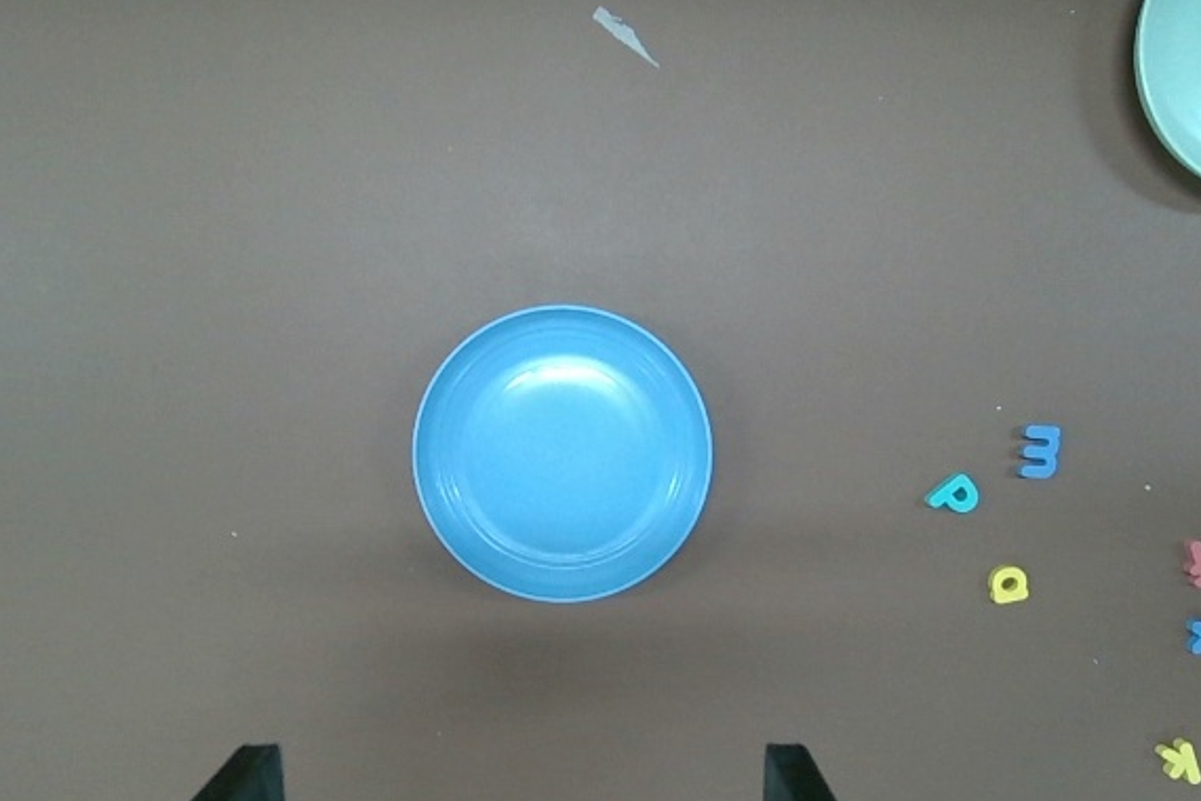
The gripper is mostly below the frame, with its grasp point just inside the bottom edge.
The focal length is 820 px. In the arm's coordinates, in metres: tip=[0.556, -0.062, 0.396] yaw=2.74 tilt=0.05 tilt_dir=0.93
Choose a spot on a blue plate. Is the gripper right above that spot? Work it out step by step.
Blue plate: pixel (565, 456)
Going straight down, the gripper lands at: (569, 466)
Error right in the image: about -0.003 m
Error up in the image: about 0.007 m
Image right, in the arm's axes = (cos(yaw), sin(yaw)) = (cos(2.74), sin(2.74)) = (-0.920, 0.391)
Image up, in the arm's axes = (-sin(yaw), cos(yaw)) = (-0.391, -0.920)
Move = error right * image right + error up * image up = -0.003 * (-0.920, 0.391) + 0.007 * (-0.391, -0.920) = (0.000, -0.008) m
Target = tip + move = (0.556, -0.062) + (0.000, -0.008) = (0.556, -0.070) m
Length of the move = sqrt(0.000^2 + (-0.008)^2) = 0.008 m
Lined up (within 0.02 m)? 0.008 < 0.02, so yes
